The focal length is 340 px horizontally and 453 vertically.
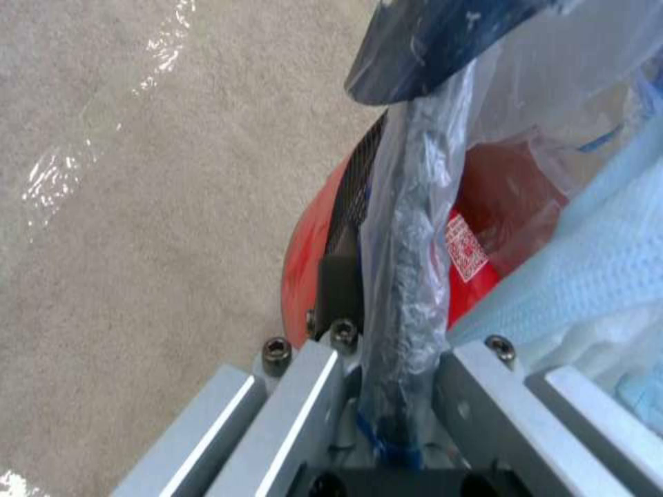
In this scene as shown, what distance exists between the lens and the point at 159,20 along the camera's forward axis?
0.438 metres

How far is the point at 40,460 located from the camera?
309 millimetres

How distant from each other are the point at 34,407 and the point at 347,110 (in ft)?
1.532

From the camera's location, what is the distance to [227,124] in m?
0.449

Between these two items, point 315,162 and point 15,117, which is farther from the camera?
point 315,162

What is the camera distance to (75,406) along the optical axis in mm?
326

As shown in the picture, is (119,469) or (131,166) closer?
(119,469)

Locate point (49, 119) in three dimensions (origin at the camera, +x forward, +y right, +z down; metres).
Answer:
(0.365, -0.309, -0.106)

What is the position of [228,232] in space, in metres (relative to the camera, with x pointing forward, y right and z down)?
(0.421, -0.128, -0.014)

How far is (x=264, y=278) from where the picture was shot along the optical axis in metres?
0.428

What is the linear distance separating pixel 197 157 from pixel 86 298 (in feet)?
0.558

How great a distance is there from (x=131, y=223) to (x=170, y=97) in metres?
0.132

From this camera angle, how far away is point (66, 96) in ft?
1.236

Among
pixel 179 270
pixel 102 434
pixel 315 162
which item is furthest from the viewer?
pixel 315 162

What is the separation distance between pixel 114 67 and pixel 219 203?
17.4 cm

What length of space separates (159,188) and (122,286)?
0.095m

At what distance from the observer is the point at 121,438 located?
1.100 ft

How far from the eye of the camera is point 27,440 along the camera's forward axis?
30.8 centimetres

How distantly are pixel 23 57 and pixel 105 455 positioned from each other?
33.3 cm

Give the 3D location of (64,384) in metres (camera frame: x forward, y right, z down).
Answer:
(0.326, -0.261, 0.101)

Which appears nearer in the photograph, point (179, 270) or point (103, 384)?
point (103, 384)

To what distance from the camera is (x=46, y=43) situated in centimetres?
37.9

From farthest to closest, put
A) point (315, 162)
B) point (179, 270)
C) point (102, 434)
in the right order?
1. point (315, 162)
2. point (179, 270)
3. point (102, 434)
